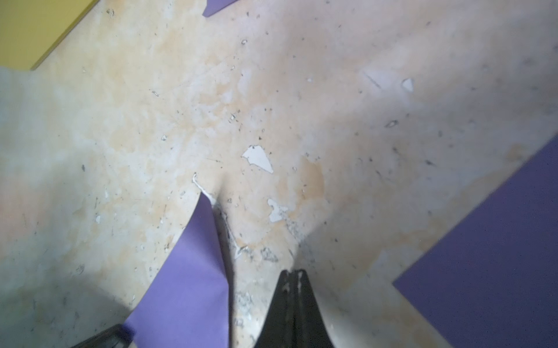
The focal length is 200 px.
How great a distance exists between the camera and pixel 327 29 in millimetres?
97

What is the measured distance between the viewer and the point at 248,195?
113 mm

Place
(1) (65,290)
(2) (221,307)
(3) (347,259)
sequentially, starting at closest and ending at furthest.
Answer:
(3) (347,259) < (2) (221,307) < (1) (65,290)

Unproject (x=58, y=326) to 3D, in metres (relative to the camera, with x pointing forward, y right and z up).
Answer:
(0.196, -0.229, -0.146)

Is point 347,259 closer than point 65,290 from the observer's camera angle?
Yes

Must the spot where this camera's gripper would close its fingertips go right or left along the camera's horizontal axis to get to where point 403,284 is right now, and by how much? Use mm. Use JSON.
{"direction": "right", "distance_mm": 50}

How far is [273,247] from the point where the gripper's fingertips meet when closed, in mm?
18

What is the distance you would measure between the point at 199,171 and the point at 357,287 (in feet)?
0.358

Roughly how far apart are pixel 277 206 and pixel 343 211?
35 mm

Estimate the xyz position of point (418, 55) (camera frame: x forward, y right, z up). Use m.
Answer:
(0.083, 0.056, 0.045)

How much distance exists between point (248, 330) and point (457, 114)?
0.145m

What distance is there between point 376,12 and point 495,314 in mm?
126

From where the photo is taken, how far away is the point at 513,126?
7.2 centimetres

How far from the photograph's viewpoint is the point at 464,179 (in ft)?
0.254

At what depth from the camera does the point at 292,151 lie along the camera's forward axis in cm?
10.3

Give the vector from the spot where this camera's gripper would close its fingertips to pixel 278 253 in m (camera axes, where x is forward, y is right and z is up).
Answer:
(0.011, -0.005, 0.008)

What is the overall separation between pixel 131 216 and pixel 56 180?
0.121 m

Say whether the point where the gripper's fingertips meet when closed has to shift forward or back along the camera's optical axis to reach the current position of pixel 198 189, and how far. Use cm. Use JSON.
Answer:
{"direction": "forward", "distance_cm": 3.2}

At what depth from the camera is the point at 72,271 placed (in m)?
0.185

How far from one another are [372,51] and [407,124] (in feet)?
0.115

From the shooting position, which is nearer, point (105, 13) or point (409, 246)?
point (409, 246)

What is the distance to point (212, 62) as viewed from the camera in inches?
4.82

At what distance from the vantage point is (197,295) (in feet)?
0.411

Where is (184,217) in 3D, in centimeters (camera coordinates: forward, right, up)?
(13.2, -6.9, -3.0)

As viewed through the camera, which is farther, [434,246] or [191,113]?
[191,113]

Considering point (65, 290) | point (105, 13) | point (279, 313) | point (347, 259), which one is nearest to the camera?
point (279, 313)

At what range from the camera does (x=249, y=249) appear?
11.3 centimetres
